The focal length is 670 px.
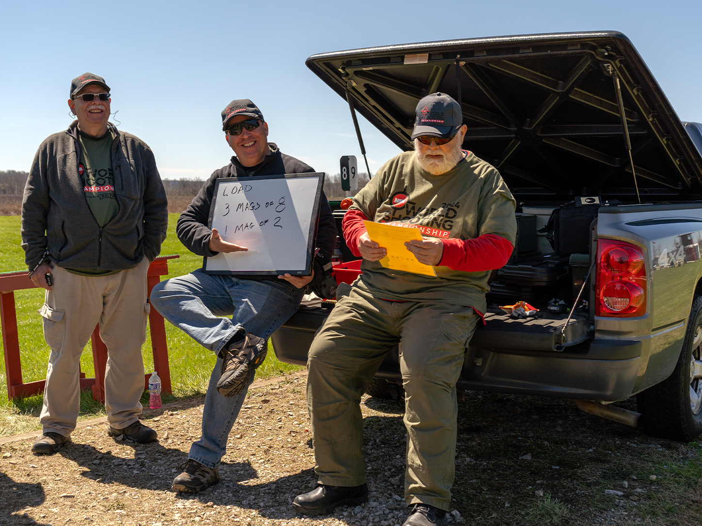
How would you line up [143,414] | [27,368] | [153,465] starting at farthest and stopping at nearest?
1. [27,368]
2. [143,414]
3. [153,465]

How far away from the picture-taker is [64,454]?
4027mm

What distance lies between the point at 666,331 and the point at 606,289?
48 cm

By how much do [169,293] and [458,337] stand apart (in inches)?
66.2

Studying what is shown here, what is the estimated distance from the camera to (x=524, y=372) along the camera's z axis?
3.23 metres

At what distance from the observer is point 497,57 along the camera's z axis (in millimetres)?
3746

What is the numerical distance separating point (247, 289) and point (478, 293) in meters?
1.34

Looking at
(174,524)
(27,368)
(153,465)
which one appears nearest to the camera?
(174,524)

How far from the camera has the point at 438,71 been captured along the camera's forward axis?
4.29 metres

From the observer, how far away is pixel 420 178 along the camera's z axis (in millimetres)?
3454

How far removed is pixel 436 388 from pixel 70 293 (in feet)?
7.68

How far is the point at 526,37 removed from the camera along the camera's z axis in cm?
350

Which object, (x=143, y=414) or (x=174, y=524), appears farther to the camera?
(x=143, y=414)

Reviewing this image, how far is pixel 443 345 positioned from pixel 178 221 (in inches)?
76.0

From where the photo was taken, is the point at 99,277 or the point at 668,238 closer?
the point at 668,238

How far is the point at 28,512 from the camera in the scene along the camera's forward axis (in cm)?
327

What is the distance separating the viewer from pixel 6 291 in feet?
16.2

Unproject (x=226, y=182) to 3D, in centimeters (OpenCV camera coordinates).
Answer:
(-76, -49, 409)

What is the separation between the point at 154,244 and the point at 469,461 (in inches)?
92.9

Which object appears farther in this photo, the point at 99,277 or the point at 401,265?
the point at 99,277

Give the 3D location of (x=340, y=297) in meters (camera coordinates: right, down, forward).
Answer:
(-0.06, 0.19, 3.72)

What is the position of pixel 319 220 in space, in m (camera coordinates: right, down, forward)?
(-0.19, -0.25, 3.94)

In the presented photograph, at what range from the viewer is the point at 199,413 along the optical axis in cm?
483
